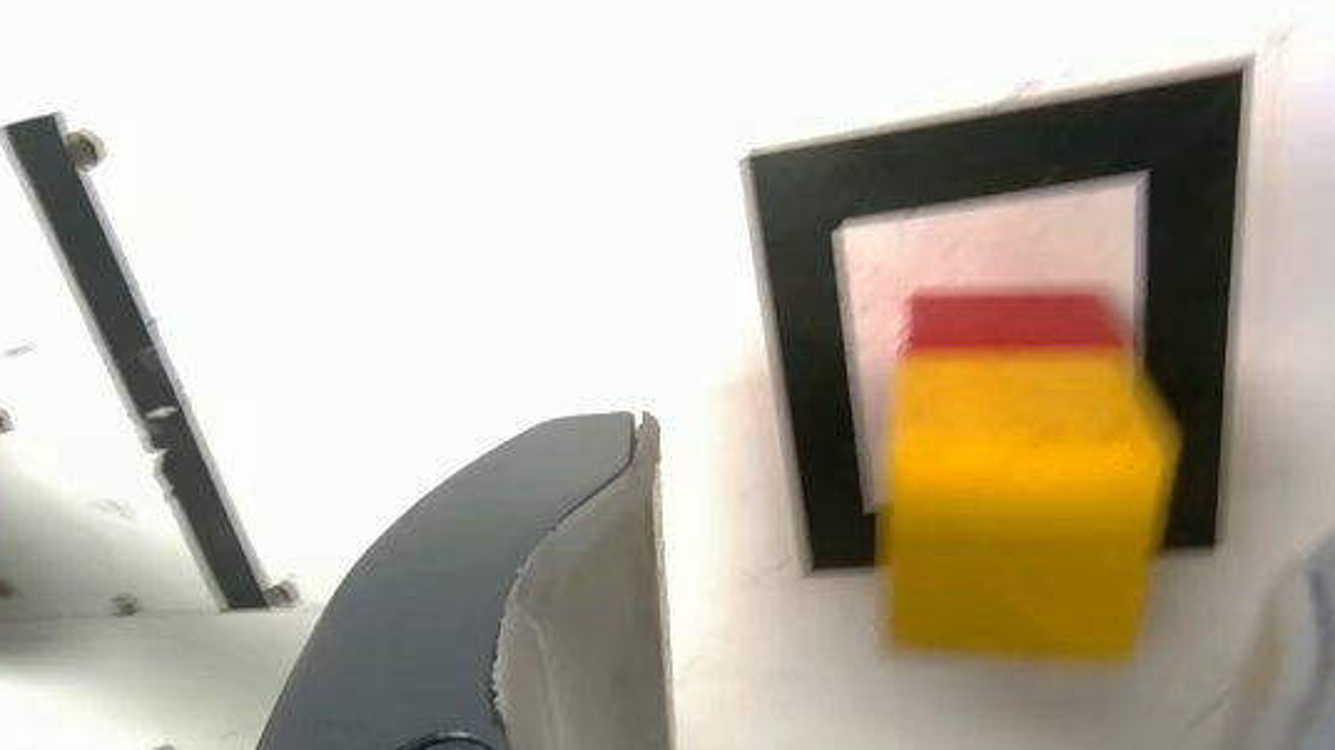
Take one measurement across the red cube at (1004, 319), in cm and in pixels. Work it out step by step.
Real size: about 4.1 cm
Edges: (907, 322), (1118, 317)
Size in the image = sqrt((1118 - 907)^2 + (322 - 317)^2) = 211 px
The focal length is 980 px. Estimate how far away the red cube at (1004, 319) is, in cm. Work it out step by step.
Distance from the camera = focal length * real size / size in the image = 980 * 4.1 / 211 = 19.0 cm
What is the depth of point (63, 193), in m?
0.257
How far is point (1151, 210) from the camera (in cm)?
19.8
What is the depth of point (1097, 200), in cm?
19.9
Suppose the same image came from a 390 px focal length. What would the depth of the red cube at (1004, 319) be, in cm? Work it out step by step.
Distance from the camera = focal length * real size / size in the image = 390 * 4.1 / 211 = 7.6 cm
